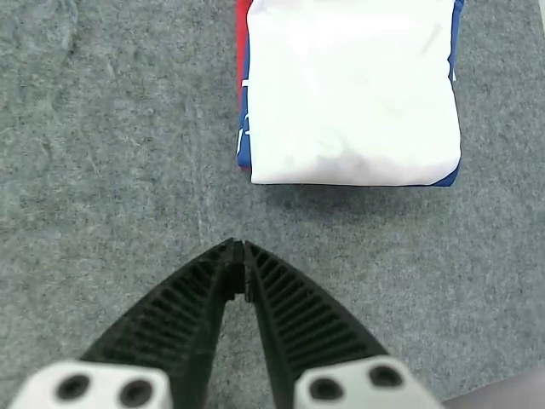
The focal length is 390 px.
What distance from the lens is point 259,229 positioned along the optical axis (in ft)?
0.99

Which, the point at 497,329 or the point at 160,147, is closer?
the point at 160,147

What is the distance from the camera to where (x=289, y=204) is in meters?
0.31

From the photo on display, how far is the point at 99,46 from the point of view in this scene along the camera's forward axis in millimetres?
279

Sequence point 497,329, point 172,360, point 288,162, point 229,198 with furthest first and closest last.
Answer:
1. point 497,329
2. point 229,198
3. point 288,162
4. point 172,360

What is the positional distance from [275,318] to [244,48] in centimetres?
25.6

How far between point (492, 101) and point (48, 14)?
0.41m

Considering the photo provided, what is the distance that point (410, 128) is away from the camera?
0.880ft

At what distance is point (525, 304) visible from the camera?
14.84 inches

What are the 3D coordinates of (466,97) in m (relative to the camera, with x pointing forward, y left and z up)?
(0.390, -0.199, 0.103)

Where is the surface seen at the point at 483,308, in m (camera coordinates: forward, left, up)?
(0.360, -0.200, -0.100)

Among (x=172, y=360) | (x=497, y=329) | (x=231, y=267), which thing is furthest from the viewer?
(x=497, y=329)

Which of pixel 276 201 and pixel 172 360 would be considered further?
pixel 276 201

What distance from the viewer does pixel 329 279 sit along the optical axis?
315mm

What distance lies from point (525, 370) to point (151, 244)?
365 millimetres

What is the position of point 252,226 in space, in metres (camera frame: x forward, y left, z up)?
(0.299, 0.012, -0.020)

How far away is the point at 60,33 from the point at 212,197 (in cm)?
15.5

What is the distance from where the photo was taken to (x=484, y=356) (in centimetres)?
35.3

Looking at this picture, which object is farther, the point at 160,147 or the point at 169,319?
the point at 160,147

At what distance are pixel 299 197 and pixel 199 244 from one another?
89 mm

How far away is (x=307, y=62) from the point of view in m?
0.27

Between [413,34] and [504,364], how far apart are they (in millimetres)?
305

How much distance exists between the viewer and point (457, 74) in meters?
0.39
